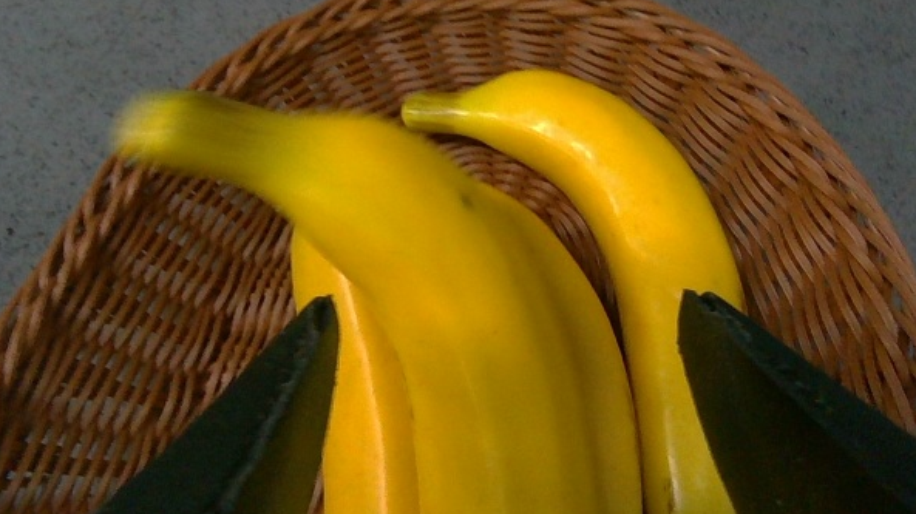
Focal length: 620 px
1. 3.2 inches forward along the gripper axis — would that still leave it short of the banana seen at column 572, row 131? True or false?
true
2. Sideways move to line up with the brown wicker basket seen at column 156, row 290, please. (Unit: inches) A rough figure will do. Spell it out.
four inches left
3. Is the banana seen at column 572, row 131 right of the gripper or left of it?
right
